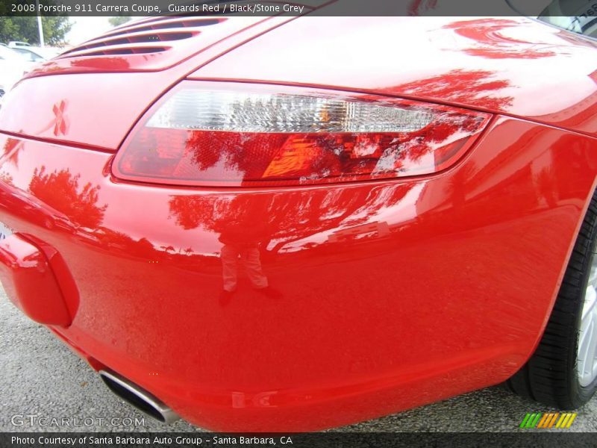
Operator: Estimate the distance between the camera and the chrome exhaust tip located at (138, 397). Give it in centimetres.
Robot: 104.4 centimetres
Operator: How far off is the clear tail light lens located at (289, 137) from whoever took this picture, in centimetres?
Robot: 94.7 centimetres
